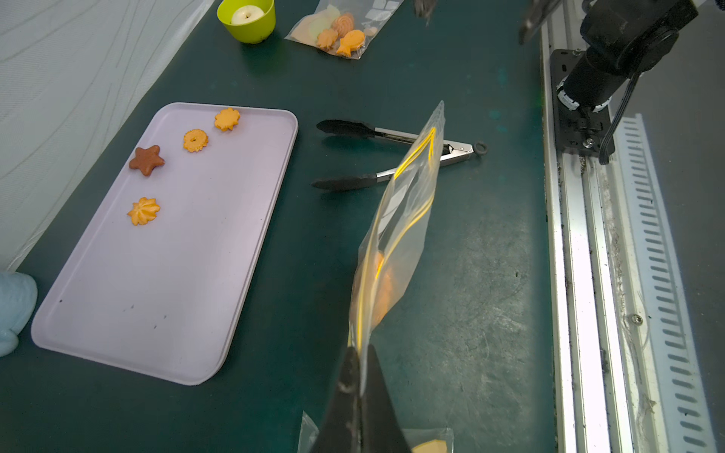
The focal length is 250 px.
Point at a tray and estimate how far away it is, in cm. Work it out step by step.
Pixel: (156, 294)
Opposite edges: (120, 368), (204, 104)
Span in pixels = √((204 − 120)² + (368 − 104)²) = 277 px
Real span ≈ 38.9 cm
Depth = focal length × real span ÷ span in pixels = 250 × 38.9 ÷ 277 = 35.1 cm
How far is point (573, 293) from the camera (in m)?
0.292
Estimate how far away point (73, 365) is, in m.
0.308
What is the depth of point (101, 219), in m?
0.382
